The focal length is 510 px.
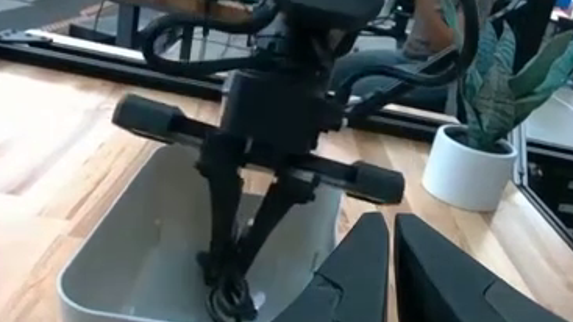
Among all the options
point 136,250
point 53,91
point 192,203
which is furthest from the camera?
point 53,91

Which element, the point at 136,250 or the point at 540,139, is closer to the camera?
the point at 136,250

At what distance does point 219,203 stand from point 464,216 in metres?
0.334

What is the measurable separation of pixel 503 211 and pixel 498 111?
129mm

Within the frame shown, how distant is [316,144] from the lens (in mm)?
315

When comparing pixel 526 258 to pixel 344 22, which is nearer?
pixel 344 22

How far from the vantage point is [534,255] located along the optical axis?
1.631 feet

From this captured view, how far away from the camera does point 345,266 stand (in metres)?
0.078

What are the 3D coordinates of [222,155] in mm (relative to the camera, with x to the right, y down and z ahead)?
(-37, -3, 308)

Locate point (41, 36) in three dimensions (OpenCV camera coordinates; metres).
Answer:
(-0.362, -0.186, 0.806)

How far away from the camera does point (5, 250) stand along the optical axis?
1.244ft

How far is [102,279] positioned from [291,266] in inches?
6.07

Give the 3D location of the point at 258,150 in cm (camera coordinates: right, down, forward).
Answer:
(-1.6, -0.6, 31.4)

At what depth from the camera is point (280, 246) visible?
1.381 ft

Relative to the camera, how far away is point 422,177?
633mm

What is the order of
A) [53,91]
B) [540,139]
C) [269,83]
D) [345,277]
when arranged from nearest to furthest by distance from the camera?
1. [345,277]
2. [269,83]
3. [53,91]
4. [540,139]

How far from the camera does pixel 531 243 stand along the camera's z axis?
0.517 meters

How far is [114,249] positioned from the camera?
1.041 ft

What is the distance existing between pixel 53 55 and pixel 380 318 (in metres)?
0.776

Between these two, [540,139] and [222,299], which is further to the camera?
[540,139]

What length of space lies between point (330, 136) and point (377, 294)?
0.645m

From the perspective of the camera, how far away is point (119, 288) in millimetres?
335

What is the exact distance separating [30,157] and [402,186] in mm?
363
